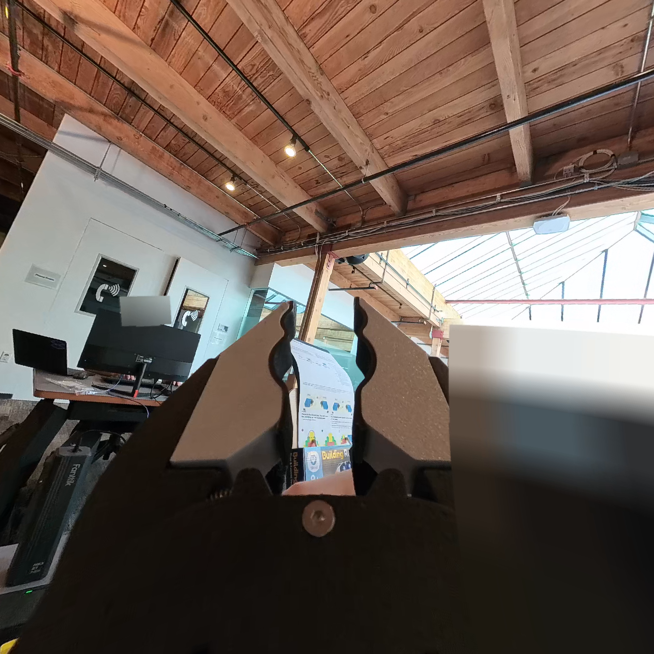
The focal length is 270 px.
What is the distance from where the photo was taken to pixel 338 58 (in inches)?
83.18

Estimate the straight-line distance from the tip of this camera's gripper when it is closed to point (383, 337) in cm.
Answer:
5.7

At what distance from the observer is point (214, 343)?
4939 millimetres

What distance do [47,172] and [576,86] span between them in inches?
208.36

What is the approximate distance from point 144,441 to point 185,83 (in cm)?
365.1

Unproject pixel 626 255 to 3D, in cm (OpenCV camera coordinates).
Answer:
(526.8, -125.5, 482.5)

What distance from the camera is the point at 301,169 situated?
3377mm

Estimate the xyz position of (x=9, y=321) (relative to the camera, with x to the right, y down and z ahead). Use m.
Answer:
(-3.622, -0.068, 3.133)

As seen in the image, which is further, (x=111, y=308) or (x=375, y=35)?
(x=111, y=308)

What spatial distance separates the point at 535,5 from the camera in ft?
5.260

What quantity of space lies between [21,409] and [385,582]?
4.415 meters

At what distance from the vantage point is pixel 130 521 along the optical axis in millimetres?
53

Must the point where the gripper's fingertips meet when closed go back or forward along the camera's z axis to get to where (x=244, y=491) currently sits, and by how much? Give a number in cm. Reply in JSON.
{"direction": "back", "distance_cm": 9.6}

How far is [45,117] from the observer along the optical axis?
3.551 m

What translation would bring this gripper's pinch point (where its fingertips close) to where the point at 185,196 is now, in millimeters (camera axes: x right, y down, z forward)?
(-2273, -2090, 4255)

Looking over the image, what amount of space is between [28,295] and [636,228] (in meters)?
8.910

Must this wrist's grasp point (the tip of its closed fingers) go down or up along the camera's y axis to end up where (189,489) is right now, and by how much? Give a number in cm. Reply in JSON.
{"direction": "down", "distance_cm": 4.9}

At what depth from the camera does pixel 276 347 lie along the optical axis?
3.87 inches

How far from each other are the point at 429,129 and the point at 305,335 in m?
2.687

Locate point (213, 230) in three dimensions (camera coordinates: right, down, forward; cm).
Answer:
(-196.4, -168.1, 475.9)

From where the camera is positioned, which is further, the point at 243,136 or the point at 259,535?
the point at 243,136

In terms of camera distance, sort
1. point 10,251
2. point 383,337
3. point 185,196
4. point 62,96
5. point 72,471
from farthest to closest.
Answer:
point 185,196
point 10,251
point 62,96
point 72,471
point 383,337

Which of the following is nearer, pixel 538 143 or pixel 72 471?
pixel 72 471

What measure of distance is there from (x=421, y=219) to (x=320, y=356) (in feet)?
9.049

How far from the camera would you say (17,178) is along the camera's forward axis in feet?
14.495

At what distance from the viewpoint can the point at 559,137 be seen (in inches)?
90.36

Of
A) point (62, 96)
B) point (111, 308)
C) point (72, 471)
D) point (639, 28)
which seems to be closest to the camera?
point (72, 471)
